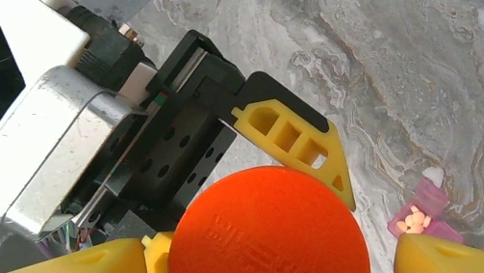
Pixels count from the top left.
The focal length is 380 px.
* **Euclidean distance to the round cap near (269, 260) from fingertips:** 5 mm.
